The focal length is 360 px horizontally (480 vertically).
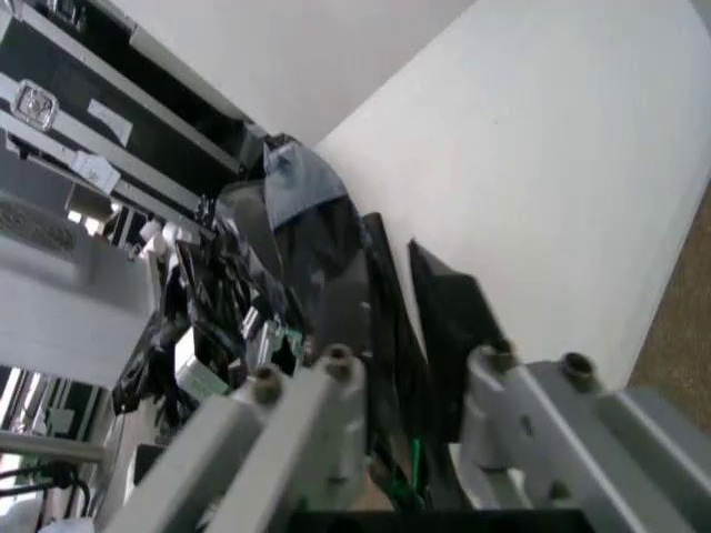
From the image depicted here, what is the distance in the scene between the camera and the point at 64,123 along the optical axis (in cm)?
91.5

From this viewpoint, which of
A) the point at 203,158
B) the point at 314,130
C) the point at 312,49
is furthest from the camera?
the point at 203,158

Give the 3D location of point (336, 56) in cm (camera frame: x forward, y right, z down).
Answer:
(57.3, -2.3, -25.6)

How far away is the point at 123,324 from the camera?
1428 millimetres

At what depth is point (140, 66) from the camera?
3.550 feet

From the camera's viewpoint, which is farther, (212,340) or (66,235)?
(66,235)

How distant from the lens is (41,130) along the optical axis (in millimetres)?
890

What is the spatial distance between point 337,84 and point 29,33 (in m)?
0.799

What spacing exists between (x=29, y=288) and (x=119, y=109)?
646 millimetres

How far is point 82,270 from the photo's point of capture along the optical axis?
54.44 inches

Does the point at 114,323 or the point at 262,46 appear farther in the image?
the point at 114,323

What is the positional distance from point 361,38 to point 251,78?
10.19 inches

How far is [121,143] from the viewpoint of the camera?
3.262 feet

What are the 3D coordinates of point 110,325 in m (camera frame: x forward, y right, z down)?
(1.398, -0.939, 0.165)

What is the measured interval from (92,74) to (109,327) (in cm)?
76.6

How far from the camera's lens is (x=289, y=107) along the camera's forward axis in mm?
723

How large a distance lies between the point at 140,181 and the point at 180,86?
27.6cm

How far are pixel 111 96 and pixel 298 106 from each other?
2.009 feet

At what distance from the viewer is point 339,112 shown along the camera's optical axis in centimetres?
68.6

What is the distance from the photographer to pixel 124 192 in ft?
3.327

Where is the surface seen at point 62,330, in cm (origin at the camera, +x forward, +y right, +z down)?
(130.6, -105.5, 16.7)

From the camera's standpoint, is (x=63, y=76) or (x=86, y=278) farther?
(x=86, y=278)

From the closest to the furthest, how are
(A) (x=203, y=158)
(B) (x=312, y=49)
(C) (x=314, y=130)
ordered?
(B) (x=312, y=49) < (C) (x=314, y=130) < (A) (x=203, y=158)
